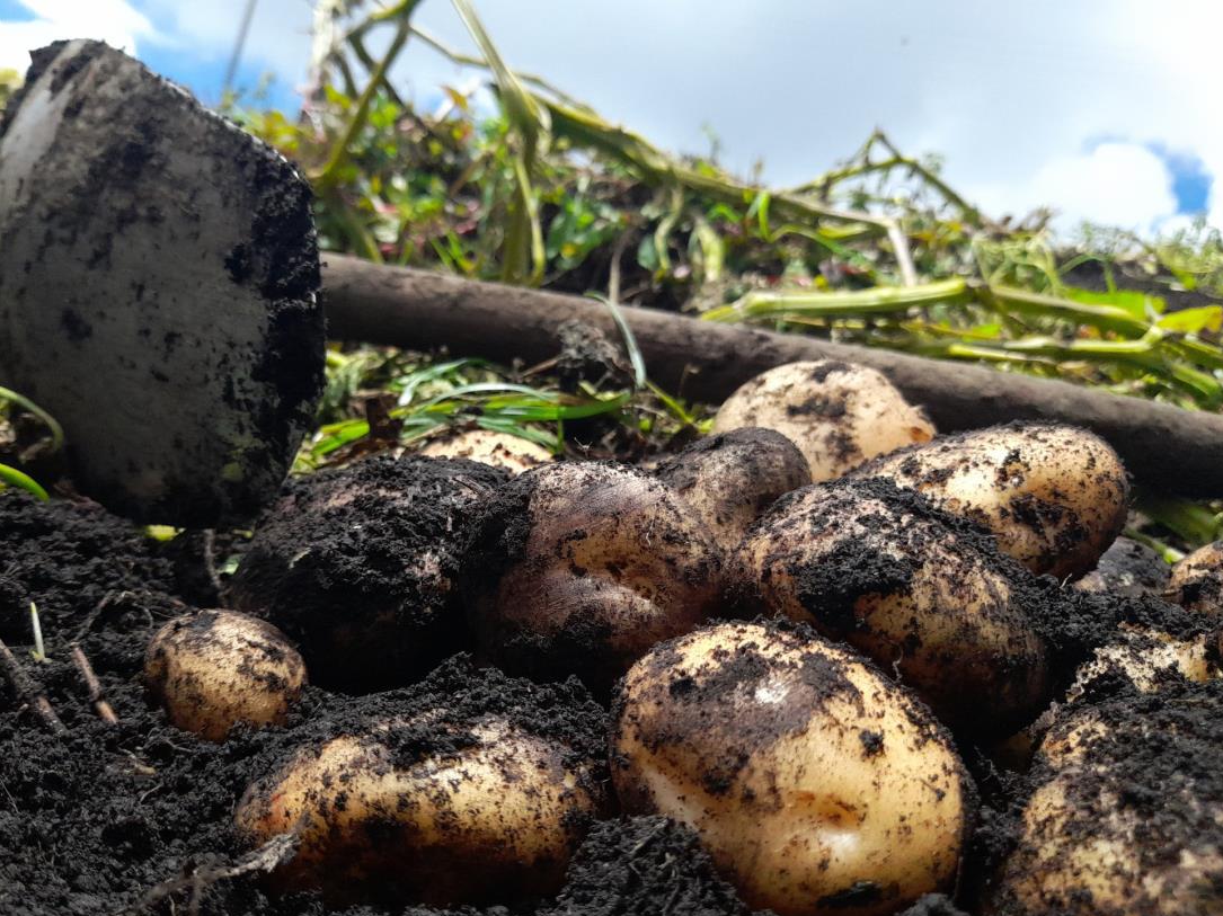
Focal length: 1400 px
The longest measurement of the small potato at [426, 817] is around 8.3 centimetres.
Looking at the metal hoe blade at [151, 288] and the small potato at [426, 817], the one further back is the metal hoe blade.
